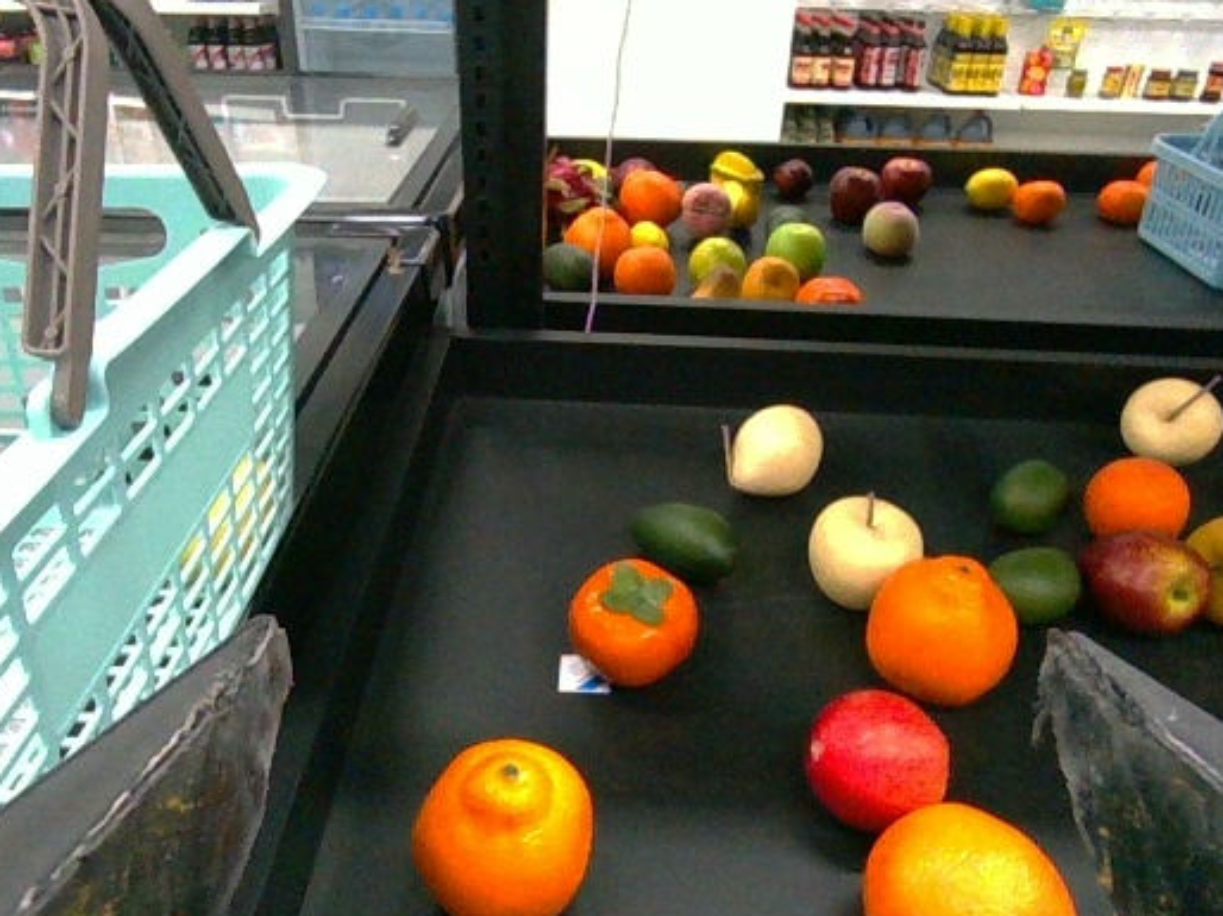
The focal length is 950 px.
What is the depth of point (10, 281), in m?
0.486
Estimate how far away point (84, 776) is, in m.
0.074
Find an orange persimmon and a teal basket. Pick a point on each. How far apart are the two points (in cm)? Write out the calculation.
Orange persimmon: pixel (634, 622), depth: about 62.4 cm
Teal basket: pixel (58, 474), depth: about 23.7 cm
Offset across the image: about 19.7 cm
Depth offset = 62.4 - 23.7 = 38.7 cm
Total distance = sqrt(offset across the image^2 + depth offset^2) = sqrt(19.7^2 + 38.7^2) = 43.4 cm
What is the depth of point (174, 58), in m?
0.294
